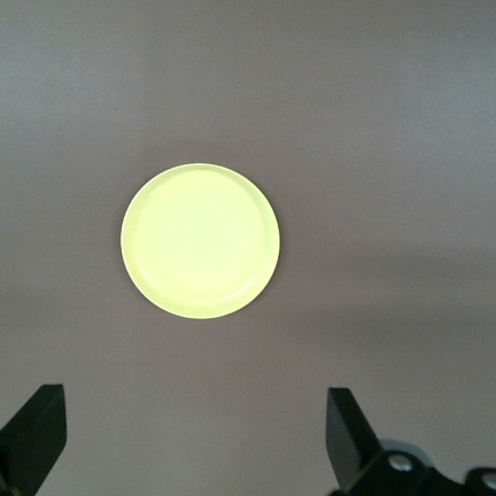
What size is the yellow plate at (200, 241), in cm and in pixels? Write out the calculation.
Actual size ≈ 18.3 cm
Opposite edges: (145, 185), (255, 296)
Size in the image = sqrt((255 - 145)^2 + (296 - 185)^2) = 156 px
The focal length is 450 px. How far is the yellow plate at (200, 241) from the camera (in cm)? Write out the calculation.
Depth = focal length * actual size / size in the image = 450 * 18.3 / 156 = 52.8 cm
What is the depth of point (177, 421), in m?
0.57
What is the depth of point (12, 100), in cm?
49.8
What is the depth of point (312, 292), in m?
0.54
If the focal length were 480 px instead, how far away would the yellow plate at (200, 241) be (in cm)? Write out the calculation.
Depth = focal length * actual size / size in the image = 480 * 18.3 / 156 = 56.3 cm
